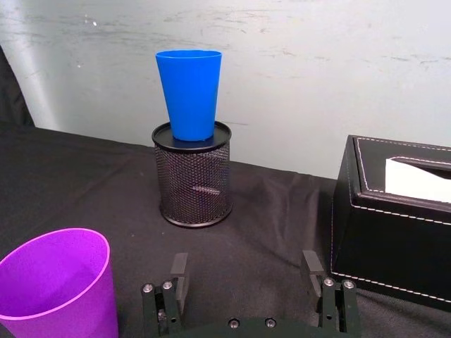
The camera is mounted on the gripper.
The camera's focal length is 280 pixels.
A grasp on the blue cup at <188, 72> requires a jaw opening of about 2 in.
